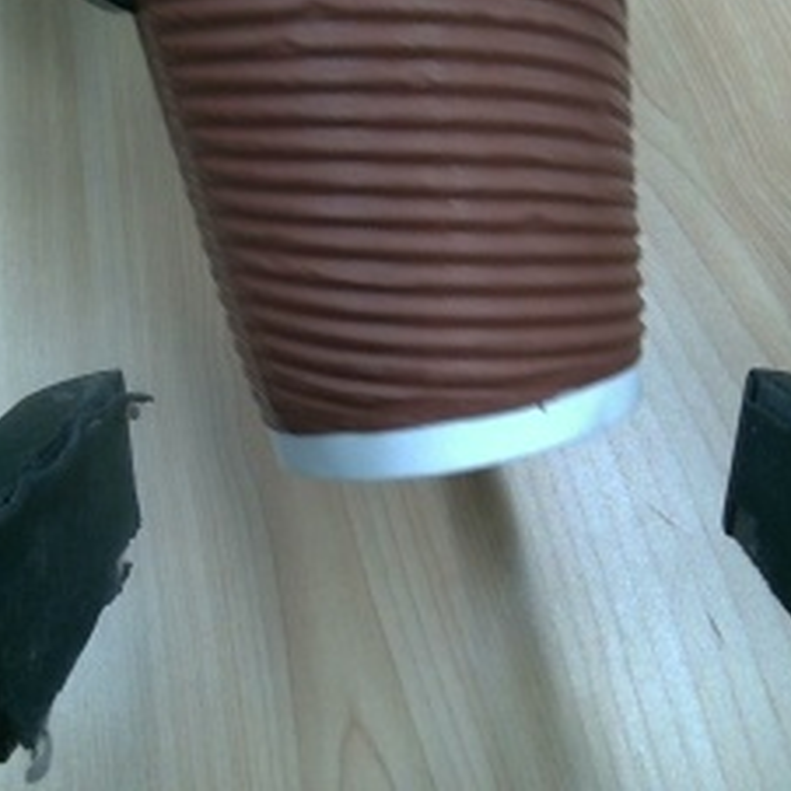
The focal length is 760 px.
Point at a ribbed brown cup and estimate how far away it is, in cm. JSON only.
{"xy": [393, 82], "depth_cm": 8.7}
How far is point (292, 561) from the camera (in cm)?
17.7
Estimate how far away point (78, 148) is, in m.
0.24
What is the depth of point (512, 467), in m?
0.18
